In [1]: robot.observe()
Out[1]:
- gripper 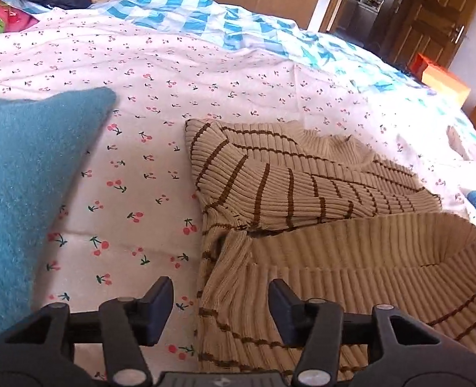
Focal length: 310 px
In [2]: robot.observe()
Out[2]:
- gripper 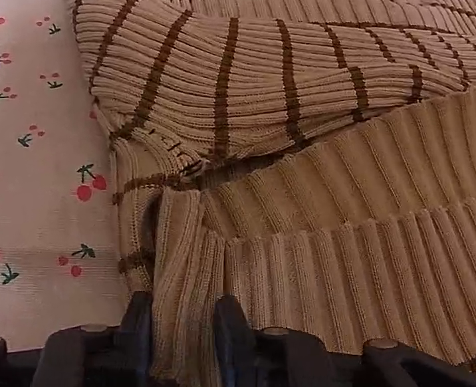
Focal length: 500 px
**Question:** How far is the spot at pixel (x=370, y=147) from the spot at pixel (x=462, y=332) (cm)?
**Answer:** approx. 8.5cm

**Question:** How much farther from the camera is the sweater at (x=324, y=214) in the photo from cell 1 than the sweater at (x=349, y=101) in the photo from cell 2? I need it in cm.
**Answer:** 7.2cm

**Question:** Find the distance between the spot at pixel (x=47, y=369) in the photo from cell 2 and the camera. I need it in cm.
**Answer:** approx. 7.9cm

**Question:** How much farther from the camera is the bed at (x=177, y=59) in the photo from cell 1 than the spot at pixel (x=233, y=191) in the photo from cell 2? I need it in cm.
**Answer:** 33.1cm

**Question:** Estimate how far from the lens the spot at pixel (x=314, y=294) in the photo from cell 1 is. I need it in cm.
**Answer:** approx. 23.8cm

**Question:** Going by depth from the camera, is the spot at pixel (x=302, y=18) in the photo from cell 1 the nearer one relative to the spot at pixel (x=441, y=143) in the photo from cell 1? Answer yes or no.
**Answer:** no

